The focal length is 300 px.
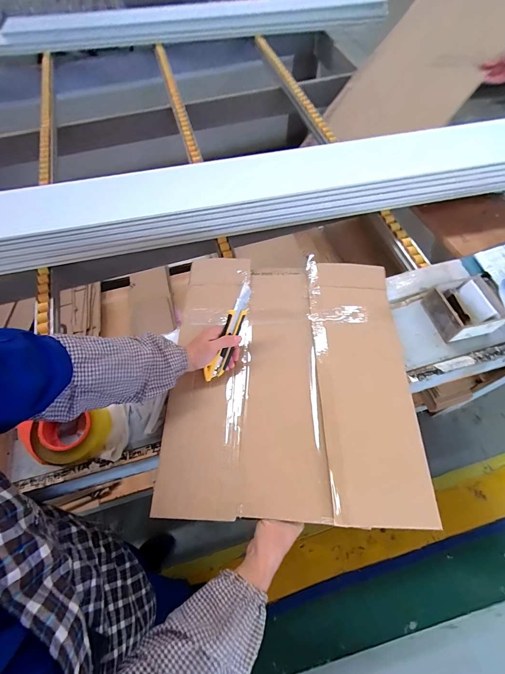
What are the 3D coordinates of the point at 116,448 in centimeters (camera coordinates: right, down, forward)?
(-23.4, 19.3, 50.3)

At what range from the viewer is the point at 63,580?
267 millimetres

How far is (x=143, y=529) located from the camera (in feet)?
3.62

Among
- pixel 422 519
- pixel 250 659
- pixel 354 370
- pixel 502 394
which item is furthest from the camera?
pixel 502 394

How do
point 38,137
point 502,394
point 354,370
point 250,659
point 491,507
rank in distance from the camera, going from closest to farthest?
point 250,659, point 354,370, point 38,137, point 491,507, point 502,394

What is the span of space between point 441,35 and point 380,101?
0.23m

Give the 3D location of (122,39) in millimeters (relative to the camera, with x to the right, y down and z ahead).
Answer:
(-542, -1229, 1278)

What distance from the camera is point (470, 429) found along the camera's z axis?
1296mm

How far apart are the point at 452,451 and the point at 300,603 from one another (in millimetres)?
851

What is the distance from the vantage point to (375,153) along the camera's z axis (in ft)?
2.69

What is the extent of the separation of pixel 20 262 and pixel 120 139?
75.1 centimetres

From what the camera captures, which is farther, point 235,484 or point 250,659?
point 235,484

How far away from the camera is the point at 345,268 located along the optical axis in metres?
0.66

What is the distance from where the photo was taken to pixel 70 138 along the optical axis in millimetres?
1098

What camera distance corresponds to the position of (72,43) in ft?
4.08

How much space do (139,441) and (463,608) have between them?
1.28m

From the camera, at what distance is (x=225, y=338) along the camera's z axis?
512 mm

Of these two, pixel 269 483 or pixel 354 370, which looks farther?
pixel 354 370

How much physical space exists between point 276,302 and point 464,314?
0.39 metres

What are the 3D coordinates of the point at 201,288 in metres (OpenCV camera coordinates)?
(-0.112, -0.104, 0.656)

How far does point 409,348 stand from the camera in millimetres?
615

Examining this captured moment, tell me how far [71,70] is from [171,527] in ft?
6.43

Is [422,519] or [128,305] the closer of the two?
[422,519]
